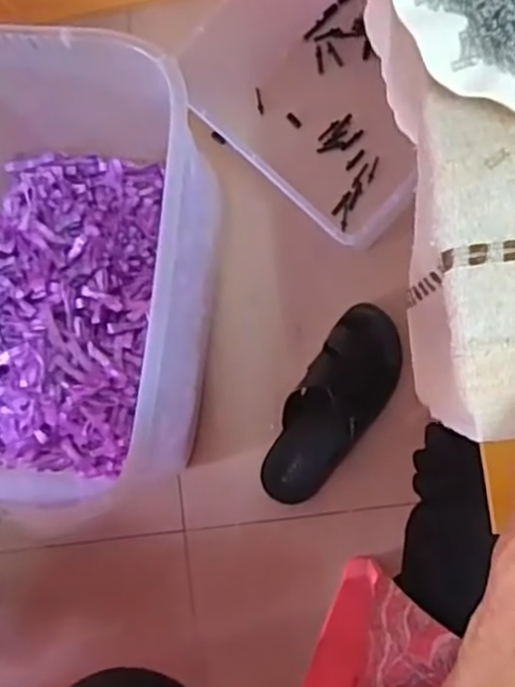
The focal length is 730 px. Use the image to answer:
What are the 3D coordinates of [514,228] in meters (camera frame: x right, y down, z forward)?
(0.136, -0.060, 0.378)

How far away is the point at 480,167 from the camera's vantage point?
38.6 cm

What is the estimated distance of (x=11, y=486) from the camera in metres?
0.92

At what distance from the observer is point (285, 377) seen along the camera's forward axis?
0.93 metres

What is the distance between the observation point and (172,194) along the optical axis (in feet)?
2.32

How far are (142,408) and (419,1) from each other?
421 millimetres

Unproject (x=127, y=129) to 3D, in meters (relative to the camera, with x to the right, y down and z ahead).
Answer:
(-0.162, -0.270, 0.982)

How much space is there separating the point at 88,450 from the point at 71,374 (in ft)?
0.31

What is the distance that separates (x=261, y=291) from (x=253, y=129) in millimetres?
206

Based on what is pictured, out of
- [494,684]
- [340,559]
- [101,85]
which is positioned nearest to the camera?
[494,684]

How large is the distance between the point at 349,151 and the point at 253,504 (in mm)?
455

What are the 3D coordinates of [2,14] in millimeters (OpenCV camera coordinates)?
(-312, -405, 984)

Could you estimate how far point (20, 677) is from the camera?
95.1 cm

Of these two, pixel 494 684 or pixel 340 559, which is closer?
pixel 494 684

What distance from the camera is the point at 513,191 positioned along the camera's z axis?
0.38m

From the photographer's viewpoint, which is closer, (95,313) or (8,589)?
(95,313)

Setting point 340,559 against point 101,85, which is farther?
point 101,85

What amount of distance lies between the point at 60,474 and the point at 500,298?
67.8 cm

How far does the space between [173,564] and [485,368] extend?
646 millimetres

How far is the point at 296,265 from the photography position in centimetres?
94.0

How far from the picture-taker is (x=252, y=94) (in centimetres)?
96.3

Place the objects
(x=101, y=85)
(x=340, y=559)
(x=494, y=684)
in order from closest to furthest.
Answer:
(x=494, y=684)
(x=340, y=559)
(x=101, y=85)

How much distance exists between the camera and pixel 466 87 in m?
0.38
